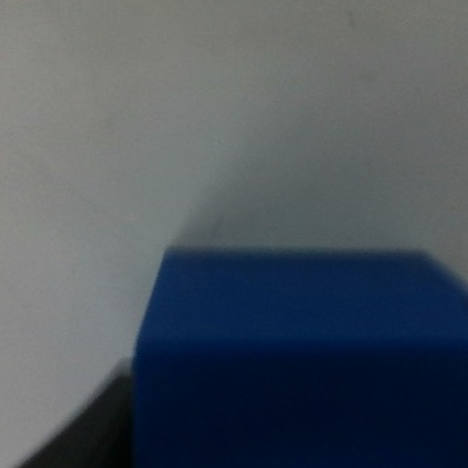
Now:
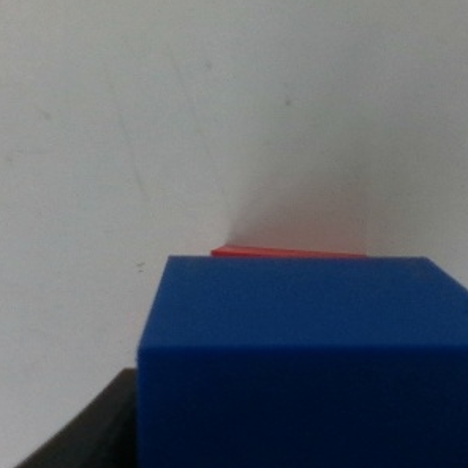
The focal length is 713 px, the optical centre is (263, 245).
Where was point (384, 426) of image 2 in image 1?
moved
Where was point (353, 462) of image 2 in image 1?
moved
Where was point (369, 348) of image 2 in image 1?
on the gripper
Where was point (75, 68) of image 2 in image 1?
out of view
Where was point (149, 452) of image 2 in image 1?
on the gripper
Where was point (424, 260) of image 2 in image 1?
moved
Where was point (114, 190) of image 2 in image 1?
out of view
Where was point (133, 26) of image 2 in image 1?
out of view
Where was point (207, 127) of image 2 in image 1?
out of view
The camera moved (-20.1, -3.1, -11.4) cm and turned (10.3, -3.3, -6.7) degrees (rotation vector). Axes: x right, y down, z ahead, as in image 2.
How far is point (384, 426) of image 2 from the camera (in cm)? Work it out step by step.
In image 1: it moved, so can't triangulate
Estimated depth ≈ 10.3 cm
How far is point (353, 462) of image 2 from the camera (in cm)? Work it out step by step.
In image 1: it moved, so can't triangulate
Estimated depth ≈ 10.3 cm
